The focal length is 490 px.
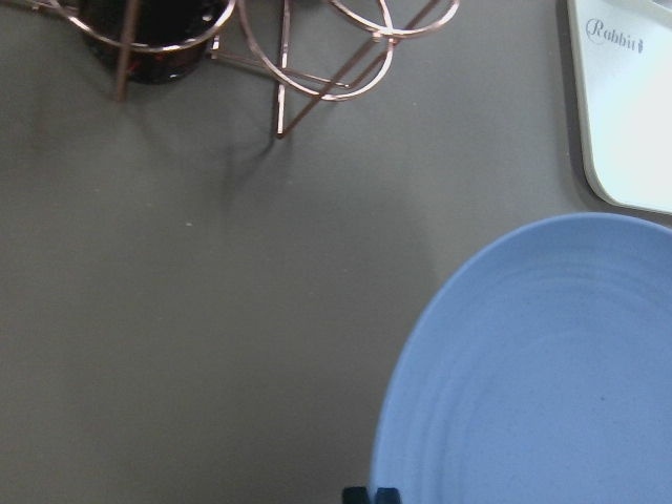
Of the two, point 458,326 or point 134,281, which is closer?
point 458,326

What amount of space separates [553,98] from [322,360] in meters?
0.303

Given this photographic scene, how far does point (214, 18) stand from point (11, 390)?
0.194m

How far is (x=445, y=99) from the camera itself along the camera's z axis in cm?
36.0

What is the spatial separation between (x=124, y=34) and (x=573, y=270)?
21.2 centimetres

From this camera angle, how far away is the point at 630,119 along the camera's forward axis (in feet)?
1.491

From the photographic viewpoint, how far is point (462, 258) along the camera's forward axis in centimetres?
34.4

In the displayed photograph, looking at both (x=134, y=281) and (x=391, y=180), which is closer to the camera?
(x=134, y=281)

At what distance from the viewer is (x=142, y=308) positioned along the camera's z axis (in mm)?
248

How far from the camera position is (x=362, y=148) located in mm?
322

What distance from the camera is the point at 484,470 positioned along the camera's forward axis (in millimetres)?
195

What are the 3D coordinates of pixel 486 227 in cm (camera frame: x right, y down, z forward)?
(11.1, -2.0, 35.9)

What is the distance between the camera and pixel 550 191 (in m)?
0.394

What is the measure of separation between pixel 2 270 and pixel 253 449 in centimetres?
15.2

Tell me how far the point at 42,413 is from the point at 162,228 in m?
0.103

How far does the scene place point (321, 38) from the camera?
0.322 metres

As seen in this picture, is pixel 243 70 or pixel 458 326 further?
pixel 243 70

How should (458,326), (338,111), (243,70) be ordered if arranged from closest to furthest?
(458,326) → (243,70) → (338,111)

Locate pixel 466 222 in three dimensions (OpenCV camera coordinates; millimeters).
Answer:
(94, -23, 351)

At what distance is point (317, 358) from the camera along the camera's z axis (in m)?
0.285

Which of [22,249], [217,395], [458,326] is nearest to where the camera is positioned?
[458,326]

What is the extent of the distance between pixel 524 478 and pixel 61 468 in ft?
0.671

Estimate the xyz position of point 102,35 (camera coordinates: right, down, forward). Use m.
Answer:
(-0.101, -0.095, 0.210)
